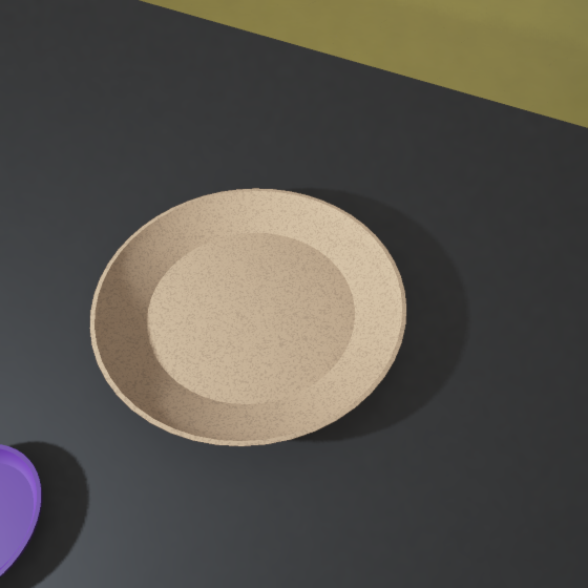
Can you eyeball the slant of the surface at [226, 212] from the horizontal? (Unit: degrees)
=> 29°.
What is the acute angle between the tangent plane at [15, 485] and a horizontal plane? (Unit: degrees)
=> 0°.
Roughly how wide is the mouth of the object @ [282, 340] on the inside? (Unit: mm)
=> 260 mm.
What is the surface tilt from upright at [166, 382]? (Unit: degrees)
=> 63°.
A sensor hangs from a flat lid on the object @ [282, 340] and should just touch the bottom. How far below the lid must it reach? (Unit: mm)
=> 22 mm.
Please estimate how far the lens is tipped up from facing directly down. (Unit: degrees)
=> 37°.
